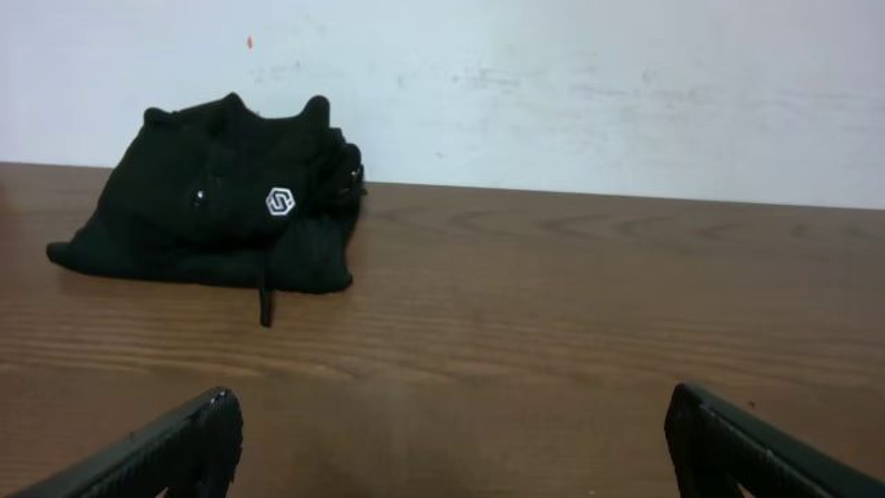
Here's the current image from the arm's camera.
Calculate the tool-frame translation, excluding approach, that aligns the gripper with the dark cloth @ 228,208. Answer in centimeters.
Left by 16.7 cm, down by 5.0 cm.
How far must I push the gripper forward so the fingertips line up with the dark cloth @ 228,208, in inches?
Approximately 9.9 in.
